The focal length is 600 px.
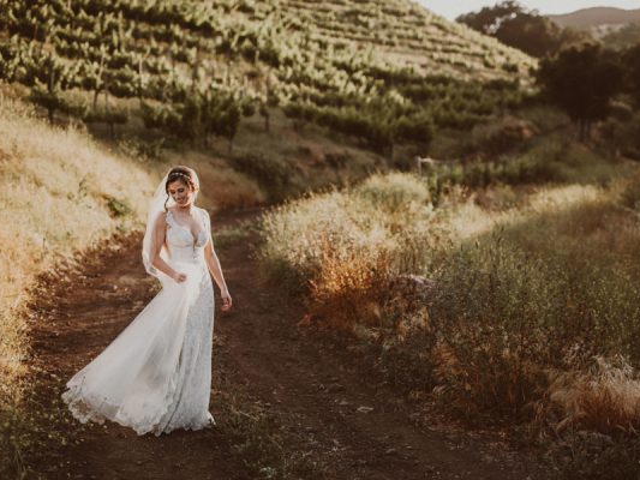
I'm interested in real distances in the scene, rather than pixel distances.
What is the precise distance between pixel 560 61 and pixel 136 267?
28.9 m

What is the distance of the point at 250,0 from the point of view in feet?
149

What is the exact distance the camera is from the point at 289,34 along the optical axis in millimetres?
41735

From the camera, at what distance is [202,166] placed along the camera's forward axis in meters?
20.8

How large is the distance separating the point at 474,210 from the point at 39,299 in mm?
9371

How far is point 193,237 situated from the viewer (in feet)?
16.8

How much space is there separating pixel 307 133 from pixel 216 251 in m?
17.0

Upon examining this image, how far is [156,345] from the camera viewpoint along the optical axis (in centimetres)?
497

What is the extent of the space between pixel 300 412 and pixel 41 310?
406cm

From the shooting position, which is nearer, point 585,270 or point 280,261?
point 585,270

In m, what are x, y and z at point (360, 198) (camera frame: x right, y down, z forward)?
(0.96, -0.97, 13.95)

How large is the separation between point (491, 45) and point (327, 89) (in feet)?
94.0

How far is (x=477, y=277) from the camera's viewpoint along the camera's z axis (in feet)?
20.8

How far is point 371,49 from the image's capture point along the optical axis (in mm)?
43903

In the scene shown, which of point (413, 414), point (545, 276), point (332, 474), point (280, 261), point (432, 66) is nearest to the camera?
point (332, 474)

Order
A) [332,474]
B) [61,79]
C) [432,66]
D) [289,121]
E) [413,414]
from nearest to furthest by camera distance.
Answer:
[332,474] < [413,414] < [61,79] < [289,121] < [432,66]

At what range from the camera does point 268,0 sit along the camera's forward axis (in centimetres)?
4896

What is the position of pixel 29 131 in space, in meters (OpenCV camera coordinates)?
(-6.71, -2.51, 13.93)

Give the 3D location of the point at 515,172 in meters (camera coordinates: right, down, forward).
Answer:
(7.23, -2.51, 21.91)

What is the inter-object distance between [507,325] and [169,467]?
3.29m

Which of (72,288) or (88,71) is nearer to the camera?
(72,288)

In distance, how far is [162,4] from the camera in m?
33.6
